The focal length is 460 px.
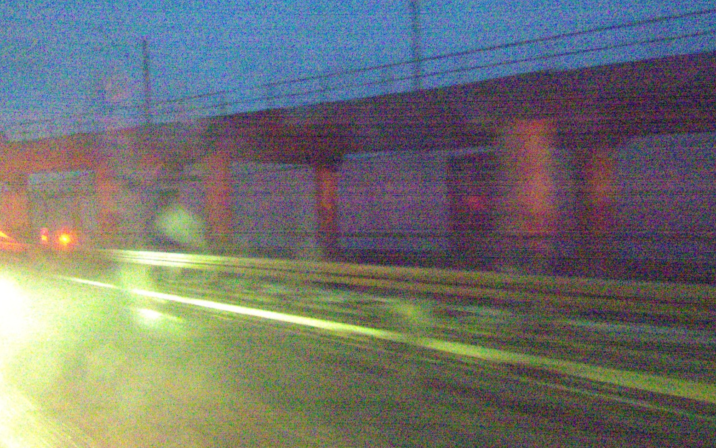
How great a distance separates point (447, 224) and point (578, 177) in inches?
484

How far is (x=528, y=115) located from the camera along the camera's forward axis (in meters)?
11.0

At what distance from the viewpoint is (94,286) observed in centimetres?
1054

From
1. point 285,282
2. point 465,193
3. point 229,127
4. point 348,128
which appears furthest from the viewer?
point 465,193

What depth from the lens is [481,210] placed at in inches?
1299

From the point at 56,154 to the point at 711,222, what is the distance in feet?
108

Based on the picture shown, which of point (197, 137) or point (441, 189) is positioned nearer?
point (197, 137)

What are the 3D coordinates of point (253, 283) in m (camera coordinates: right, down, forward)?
(-2.05, 1.14, 8.89)

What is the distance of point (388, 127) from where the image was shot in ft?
54.5

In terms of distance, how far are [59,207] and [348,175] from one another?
63210mm

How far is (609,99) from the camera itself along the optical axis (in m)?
13.1

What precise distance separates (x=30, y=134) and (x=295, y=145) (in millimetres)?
17217

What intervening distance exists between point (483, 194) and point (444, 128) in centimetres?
1245

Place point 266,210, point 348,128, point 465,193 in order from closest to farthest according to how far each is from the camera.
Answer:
point 348,128 < point 465,193 < point 266,210

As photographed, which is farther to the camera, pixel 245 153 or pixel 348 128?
pixel 245 153

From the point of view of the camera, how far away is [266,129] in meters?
17.7

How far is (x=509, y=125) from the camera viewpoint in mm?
11343

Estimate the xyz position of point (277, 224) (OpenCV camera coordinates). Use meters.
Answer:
(-7.01, 0.01, 39.24)

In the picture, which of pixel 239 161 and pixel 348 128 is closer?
pixel 348 128

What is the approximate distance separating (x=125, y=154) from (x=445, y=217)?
18949mm

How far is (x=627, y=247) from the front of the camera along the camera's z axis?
23.2 metres

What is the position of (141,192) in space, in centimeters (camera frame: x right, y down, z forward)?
(-2300, -325, 4736)

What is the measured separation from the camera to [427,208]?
29975 mm
